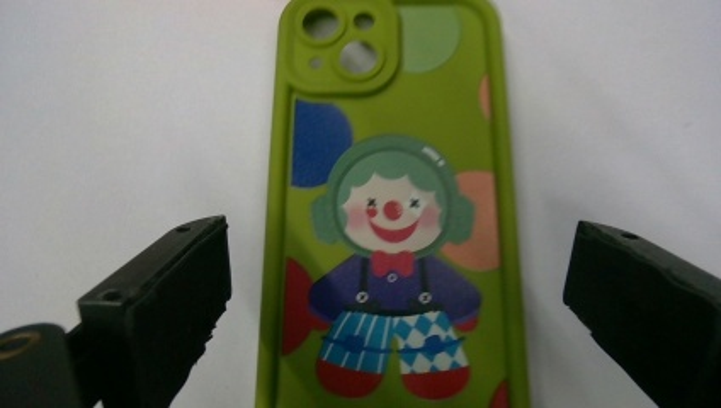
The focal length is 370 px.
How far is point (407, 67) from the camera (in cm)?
12.3
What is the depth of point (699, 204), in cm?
12.0
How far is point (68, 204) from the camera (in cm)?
12.9
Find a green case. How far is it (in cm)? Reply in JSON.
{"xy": [391, 322], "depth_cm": 10.6}
